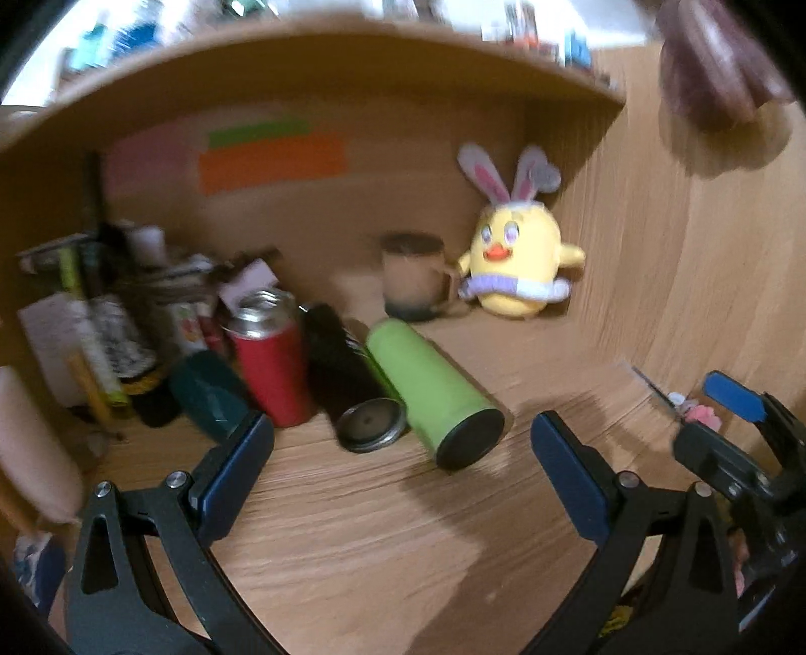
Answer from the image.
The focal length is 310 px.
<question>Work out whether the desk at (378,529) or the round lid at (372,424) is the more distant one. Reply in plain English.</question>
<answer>In terms of distance to the camera, between the desk at (378,529) and the round lid at (372,424) the larger belongs to the round lid.</answer>
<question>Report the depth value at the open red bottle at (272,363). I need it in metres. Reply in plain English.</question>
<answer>In camera coordinates, the open red bottle at (272,363) has a depth of 0.242 metres.</answer>
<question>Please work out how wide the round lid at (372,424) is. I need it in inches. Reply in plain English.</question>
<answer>The width of the round lid at (372,424) is 2.5 inches.</answer>
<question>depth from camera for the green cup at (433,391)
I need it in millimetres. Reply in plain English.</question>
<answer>Measured from the camera, the green cup at (433,391) is 247 millimetres away.</answer>
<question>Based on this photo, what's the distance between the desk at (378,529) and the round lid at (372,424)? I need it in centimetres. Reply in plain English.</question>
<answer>A straight line from the desk at (378,529) to the round lid at (372,424) would be 9.3 centimetres long.</answer>
